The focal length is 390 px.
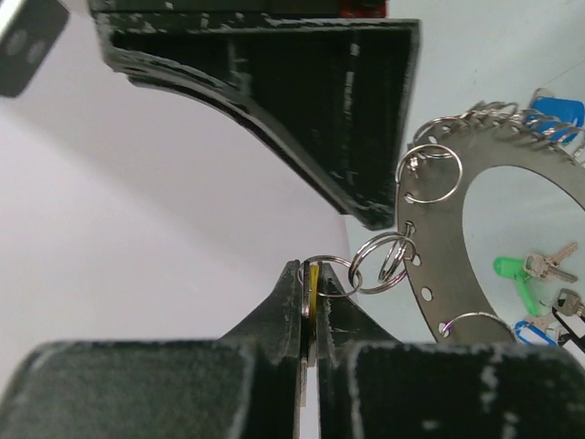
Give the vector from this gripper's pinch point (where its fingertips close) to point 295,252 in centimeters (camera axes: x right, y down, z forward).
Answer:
(-0.1, 4.1, 56.0)

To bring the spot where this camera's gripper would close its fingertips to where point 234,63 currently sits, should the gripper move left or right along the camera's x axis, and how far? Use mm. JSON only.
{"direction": "left", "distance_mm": 25}

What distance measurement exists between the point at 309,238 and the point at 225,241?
15.4cm

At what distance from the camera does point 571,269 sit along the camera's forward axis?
35.5cm

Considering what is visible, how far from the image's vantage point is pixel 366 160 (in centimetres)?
15.0

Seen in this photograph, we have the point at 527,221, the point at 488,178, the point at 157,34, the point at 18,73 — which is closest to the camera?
the point at 157,34

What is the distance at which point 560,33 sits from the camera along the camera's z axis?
347 millimetres

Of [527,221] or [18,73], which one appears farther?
[527,221]

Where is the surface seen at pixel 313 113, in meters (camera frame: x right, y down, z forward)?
(0.008, -0.037, 0.138)

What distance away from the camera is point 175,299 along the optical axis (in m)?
0.626

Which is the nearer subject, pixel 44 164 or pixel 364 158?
pixel 364 158

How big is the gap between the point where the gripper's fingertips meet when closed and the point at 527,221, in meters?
0.341

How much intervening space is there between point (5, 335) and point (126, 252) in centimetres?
18.0

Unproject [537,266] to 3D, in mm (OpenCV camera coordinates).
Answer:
(250, 48, 385)

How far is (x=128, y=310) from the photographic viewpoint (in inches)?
23.60

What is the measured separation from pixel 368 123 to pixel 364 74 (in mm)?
17

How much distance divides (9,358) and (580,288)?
681mm

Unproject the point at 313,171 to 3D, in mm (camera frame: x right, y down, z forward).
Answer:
(8, -18, 148)

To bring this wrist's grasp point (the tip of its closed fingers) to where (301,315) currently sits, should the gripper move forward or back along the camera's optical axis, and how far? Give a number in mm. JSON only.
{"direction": "back", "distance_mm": 56}

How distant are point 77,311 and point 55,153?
0.235 metres

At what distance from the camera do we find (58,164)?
60.1cm

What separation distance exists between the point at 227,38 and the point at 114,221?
1.827ft

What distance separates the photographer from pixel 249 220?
2.262ft

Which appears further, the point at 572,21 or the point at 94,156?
the point at 94,156

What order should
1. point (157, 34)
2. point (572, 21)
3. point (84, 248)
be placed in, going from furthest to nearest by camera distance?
point (84, 248) > point (572, 21) > point (157, 34)

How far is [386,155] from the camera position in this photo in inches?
5.94

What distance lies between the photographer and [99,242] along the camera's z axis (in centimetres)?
60.1
